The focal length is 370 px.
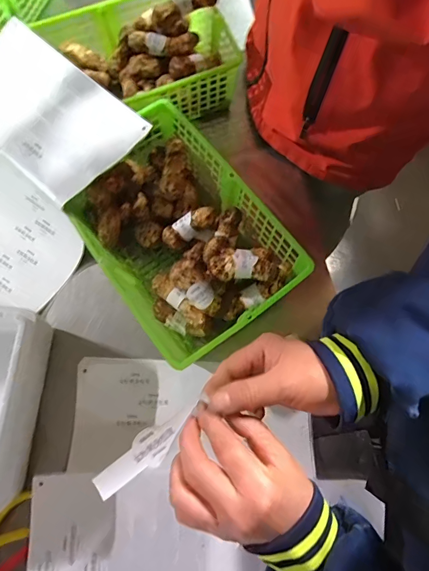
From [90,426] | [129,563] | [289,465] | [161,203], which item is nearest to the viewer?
[289,465]

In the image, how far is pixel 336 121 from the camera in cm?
51.1

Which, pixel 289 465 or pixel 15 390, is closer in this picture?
pixel 289 465

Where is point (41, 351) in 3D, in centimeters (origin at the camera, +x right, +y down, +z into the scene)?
(-24.6, 9.4, 52.4)

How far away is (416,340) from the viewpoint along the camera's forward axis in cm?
27.1

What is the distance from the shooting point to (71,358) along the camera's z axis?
20.93 inches

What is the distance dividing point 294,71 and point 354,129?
0.113 metres

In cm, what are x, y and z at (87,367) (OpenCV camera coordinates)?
(-17.9, 11.7, 52.1)

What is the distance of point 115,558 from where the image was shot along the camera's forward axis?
1.445ft

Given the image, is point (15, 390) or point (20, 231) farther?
point (20, 231)

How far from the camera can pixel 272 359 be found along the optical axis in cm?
30.0

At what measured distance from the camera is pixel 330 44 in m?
0.430

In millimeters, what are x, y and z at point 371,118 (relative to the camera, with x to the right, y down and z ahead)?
(210, -223, 492)

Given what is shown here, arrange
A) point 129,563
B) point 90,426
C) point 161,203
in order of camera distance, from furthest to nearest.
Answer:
point 161,203 > point 90,426 > point 129,563

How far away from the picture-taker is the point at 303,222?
612 millimetres

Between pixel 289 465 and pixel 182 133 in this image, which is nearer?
pixel 289 465

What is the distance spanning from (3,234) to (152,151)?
0.898 feet

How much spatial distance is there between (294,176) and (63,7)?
62.1 centimetres

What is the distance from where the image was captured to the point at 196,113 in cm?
63.1

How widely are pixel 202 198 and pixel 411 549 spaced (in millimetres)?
514

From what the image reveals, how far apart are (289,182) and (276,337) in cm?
39.9

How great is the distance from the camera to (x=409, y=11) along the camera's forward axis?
0.920 ft

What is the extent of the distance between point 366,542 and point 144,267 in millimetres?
429
